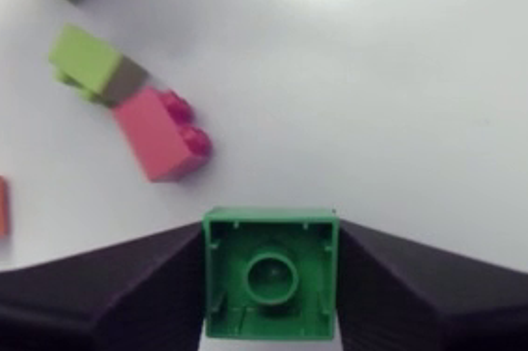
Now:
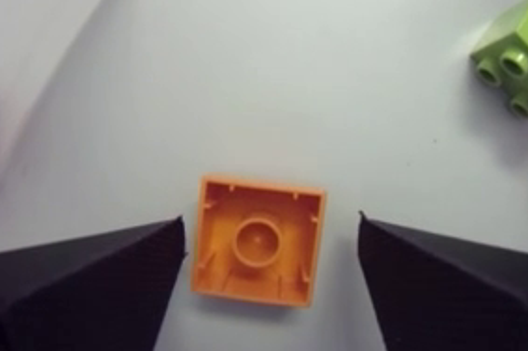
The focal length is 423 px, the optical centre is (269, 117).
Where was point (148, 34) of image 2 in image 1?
out of view
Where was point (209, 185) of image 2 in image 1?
out of view
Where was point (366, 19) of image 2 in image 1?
[21, 72]
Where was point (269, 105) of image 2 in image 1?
out of view
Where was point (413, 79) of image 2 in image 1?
[45, 101]
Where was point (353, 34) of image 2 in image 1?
[15, 83]
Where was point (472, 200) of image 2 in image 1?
[90, 173]
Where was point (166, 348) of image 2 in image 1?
out of view
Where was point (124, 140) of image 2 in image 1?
out of view
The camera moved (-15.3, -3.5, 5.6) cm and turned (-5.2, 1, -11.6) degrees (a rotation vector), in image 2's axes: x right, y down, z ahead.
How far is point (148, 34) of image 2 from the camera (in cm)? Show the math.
In image 1: out of view, so can't triangulate
Depth: about 13.1 cm
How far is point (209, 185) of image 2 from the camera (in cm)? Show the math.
In image 1: out of view, so can't triangulate
Depth: about 10.5 cm
